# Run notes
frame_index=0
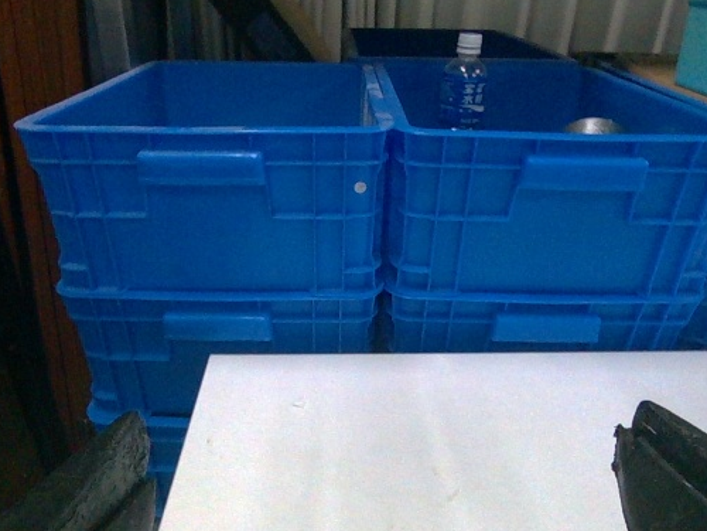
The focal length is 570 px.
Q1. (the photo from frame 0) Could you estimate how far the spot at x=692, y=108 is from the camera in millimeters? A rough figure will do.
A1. 595 millimeters

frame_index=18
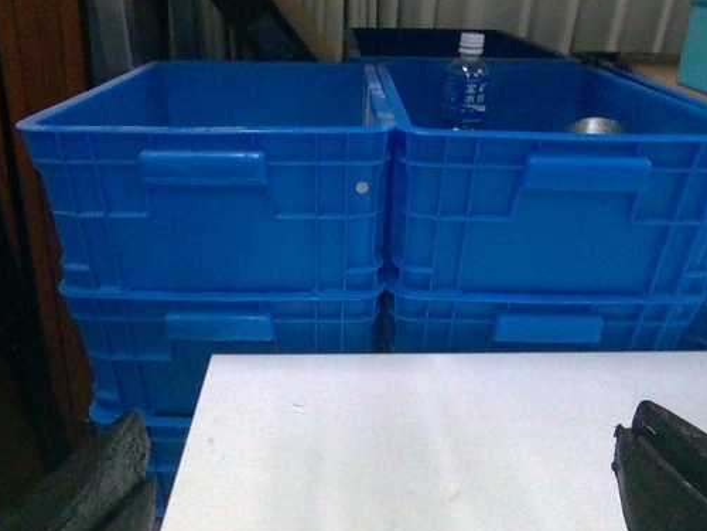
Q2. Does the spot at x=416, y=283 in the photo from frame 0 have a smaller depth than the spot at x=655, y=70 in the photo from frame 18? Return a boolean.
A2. true

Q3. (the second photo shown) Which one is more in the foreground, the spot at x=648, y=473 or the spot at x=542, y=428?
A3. the spot at x=648, y=473

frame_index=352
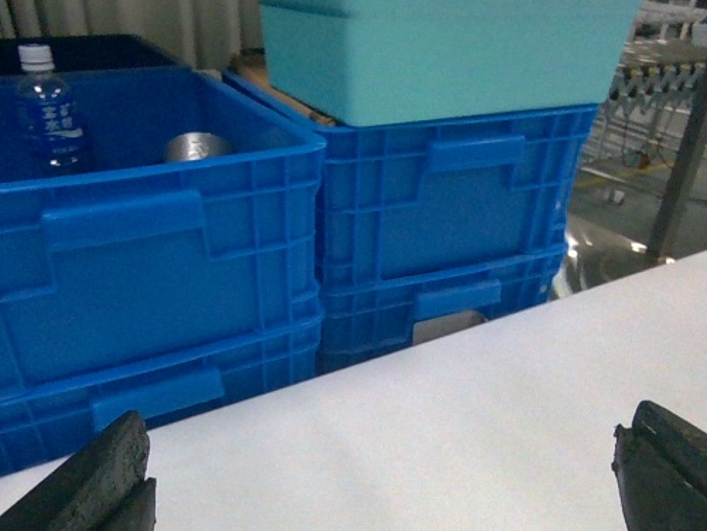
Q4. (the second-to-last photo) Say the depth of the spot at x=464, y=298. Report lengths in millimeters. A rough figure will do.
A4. 548 millimeters

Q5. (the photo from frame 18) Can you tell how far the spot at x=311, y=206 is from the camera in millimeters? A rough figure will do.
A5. 501 millimeters

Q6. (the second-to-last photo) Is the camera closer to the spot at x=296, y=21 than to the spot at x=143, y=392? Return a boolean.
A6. false

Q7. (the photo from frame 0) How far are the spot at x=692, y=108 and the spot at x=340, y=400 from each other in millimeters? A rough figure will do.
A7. 461 millimeters

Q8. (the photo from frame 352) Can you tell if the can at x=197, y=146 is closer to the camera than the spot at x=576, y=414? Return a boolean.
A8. false

